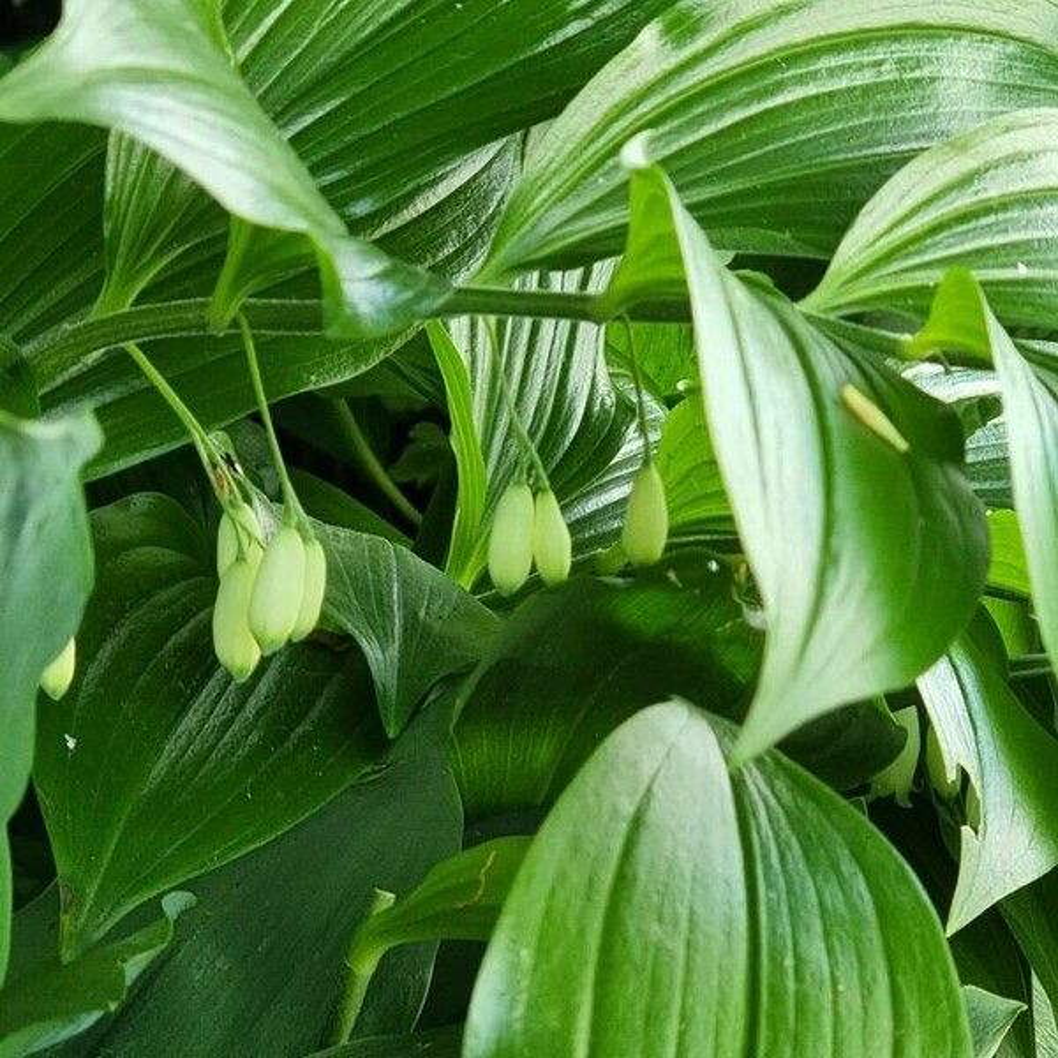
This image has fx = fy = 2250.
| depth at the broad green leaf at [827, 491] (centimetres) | 27.5 |
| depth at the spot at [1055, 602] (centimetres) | 28.1 |
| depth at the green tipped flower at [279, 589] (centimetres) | 33.4 |
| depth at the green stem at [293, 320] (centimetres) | 34.0 |
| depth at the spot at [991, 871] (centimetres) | 38.1 |
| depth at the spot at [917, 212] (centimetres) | 34.0 |
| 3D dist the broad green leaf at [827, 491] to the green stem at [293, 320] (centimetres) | 10.1 |
